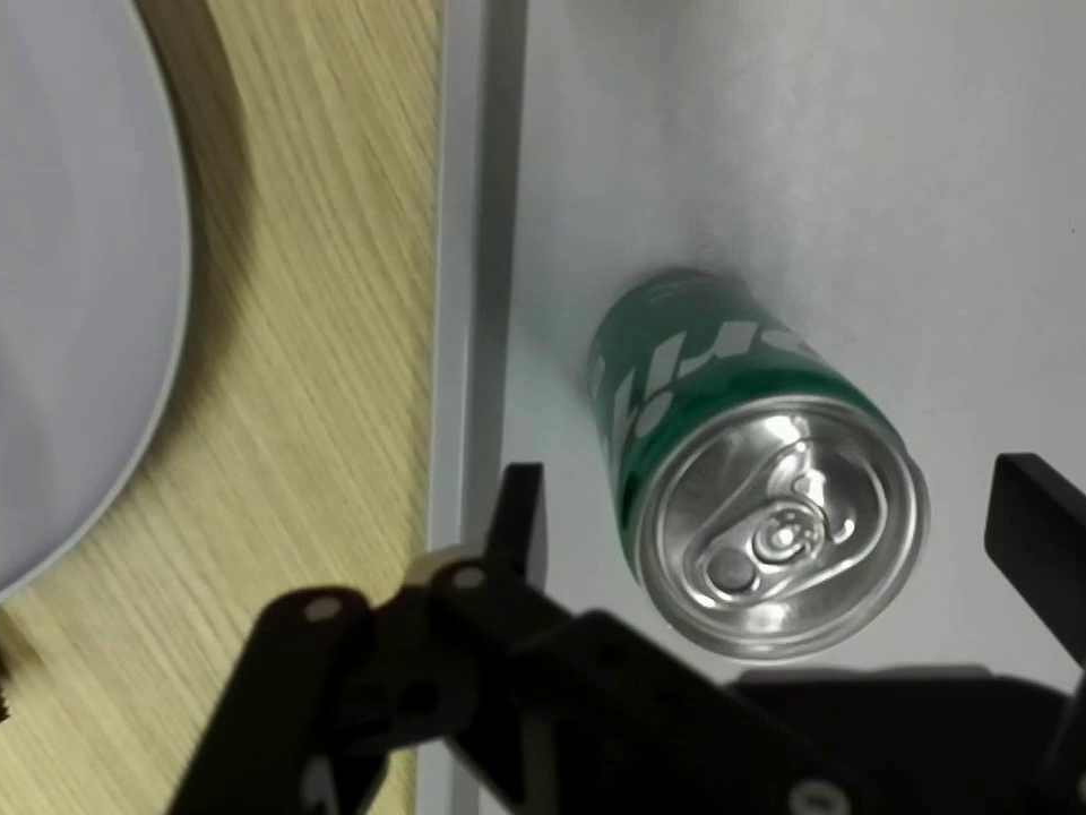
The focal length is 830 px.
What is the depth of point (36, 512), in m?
0.235
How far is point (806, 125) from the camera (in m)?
0.232
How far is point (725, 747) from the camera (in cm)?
7.7
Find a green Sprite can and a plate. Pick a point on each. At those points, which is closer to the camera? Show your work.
Green Sprite can: pixel (737, 454), depth ≈ 14.6 cm
Plate: pixel (7, 282), depth ≈ 22.1 cm
Comparison: 14.6 < 22.1
Closer: green Sprite can
